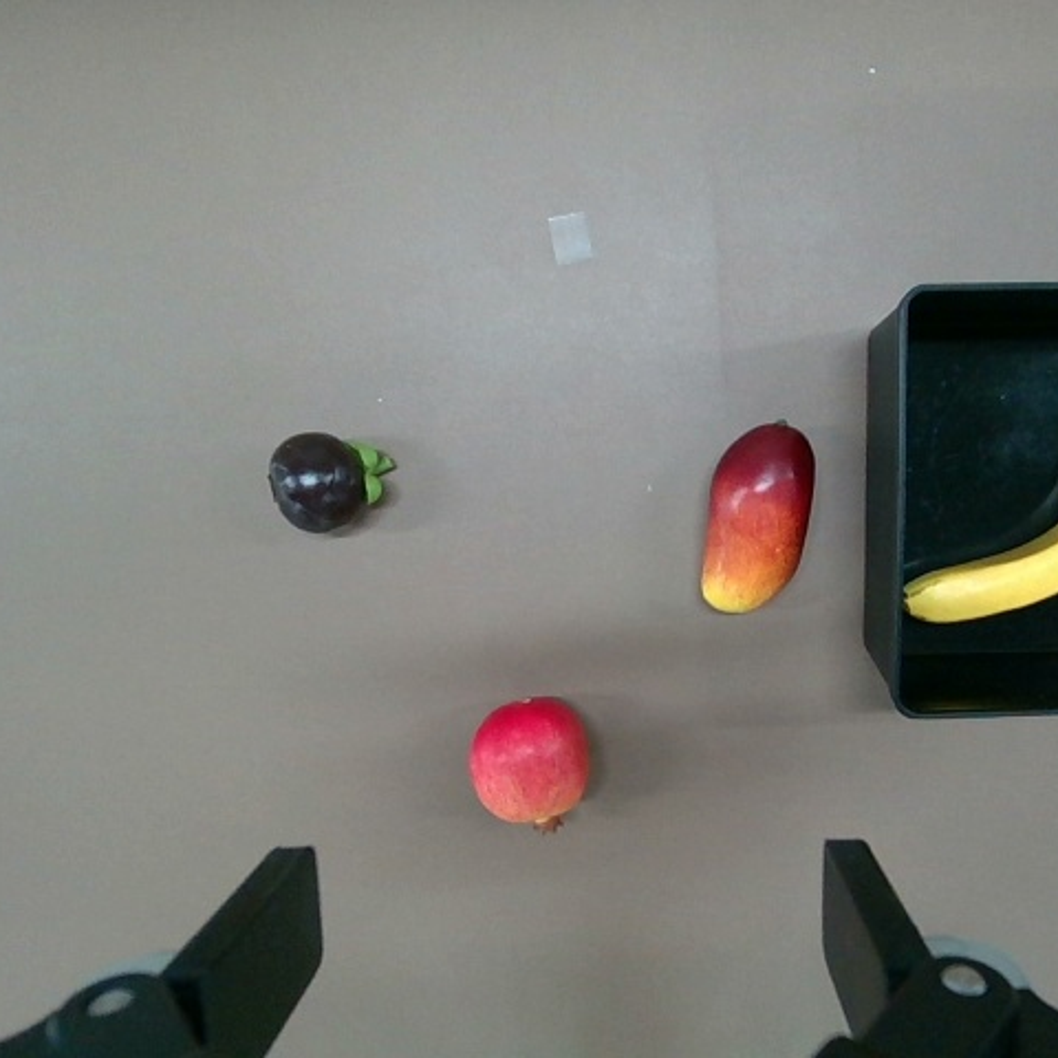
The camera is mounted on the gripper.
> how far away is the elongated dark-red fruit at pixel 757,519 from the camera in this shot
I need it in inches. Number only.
20.3
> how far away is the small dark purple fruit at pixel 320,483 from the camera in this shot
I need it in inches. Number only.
20.4
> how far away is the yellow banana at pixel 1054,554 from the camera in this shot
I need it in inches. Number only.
21.1
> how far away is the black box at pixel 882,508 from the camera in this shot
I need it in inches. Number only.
20.5
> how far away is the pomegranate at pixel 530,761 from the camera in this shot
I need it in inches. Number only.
20.8
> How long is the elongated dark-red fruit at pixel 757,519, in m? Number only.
0.118
